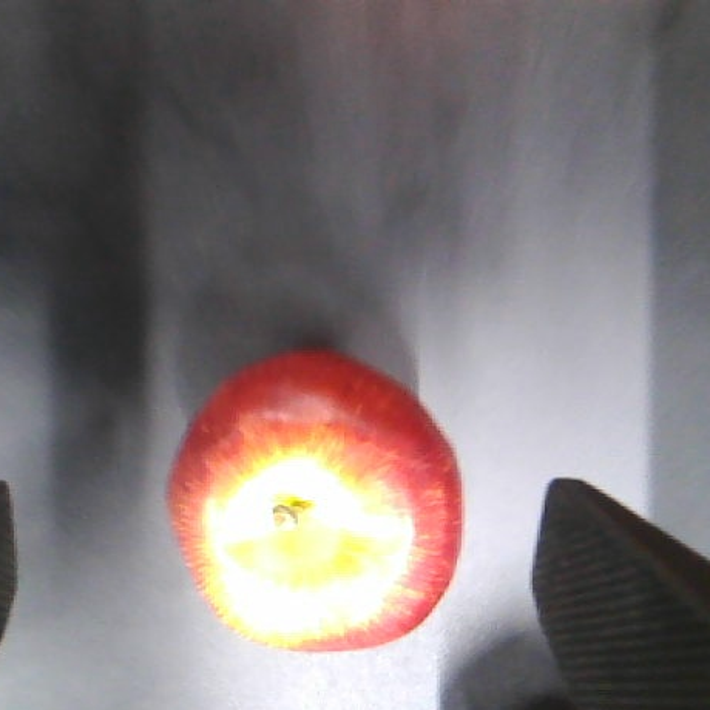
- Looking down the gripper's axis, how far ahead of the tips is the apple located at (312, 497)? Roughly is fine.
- Something like 45 millimetres.
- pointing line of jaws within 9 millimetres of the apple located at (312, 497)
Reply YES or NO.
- NO
